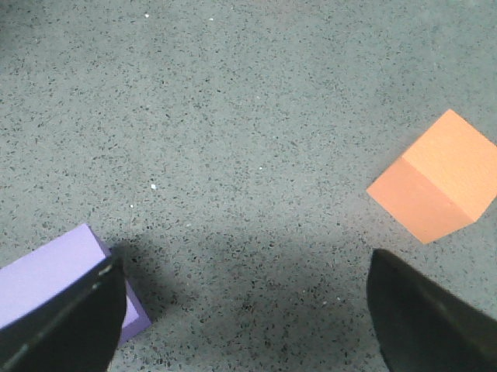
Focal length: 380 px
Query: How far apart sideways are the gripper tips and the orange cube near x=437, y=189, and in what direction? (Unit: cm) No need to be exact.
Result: 12 centimeters right, more or less.
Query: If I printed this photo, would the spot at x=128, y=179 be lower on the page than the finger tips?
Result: No.
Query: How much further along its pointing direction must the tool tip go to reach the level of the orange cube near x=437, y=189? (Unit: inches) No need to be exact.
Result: The orange cube near x=437, y=189 is 5 inches ahead.
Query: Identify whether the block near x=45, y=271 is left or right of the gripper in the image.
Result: Left, no doubt.
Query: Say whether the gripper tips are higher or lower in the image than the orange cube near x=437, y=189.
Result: The gripper tips are lower in the image.
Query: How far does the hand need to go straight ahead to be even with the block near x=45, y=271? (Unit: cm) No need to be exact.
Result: 7 centimeters along the approach axis.
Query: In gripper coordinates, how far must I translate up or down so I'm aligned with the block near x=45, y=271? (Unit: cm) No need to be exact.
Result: You'd move 4 centimeters down.
